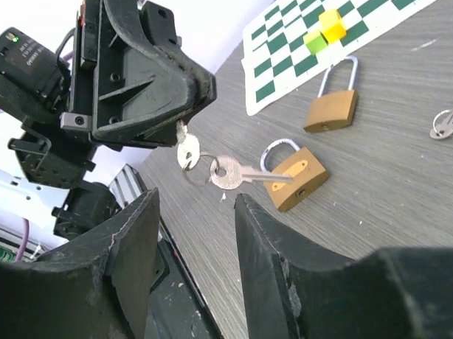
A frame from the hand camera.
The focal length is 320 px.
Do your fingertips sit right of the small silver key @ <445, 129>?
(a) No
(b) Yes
(a) No
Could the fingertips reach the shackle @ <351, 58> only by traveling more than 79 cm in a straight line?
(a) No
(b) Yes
(a) No
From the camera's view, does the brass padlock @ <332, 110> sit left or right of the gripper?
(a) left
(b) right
(b) right
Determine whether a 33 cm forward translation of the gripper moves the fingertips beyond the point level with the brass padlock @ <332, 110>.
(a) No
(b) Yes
(b) Yes
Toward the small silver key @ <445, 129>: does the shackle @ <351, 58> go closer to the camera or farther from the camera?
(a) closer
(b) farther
(a) closer
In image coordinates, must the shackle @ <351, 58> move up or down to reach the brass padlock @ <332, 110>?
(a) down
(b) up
(a) down
